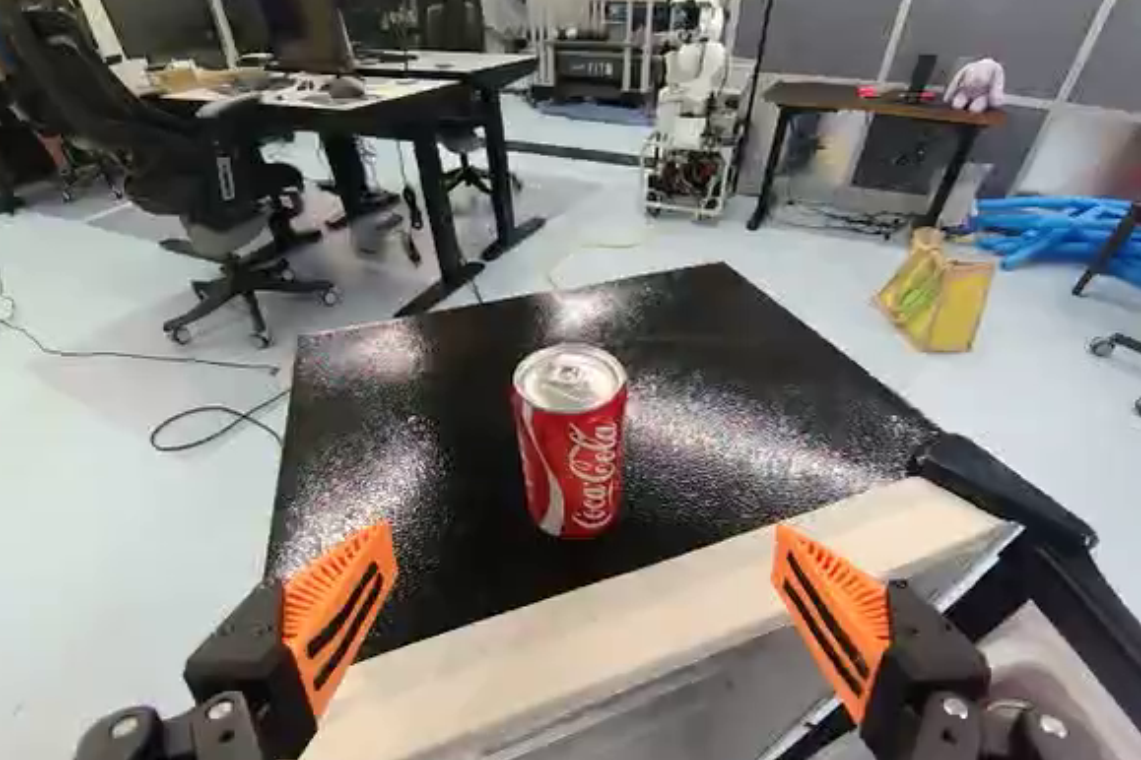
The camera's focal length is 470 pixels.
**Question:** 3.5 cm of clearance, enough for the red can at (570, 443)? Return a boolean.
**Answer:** false

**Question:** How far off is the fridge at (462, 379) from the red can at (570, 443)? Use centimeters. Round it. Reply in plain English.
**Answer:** The direct distance between the red can at (570, 443) and the fridge at (462, 379) works out to 20 cm.

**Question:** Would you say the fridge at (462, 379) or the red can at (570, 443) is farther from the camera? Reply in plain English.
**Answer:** Between the fridge at (462, 379) and the red can at (570, 443), the object deeper in the scene is the fridge.

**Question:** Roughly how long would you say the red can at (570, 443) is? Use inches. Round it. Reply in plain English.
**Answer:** The longest side of the red can at (570, 443) is approximately 5 in.

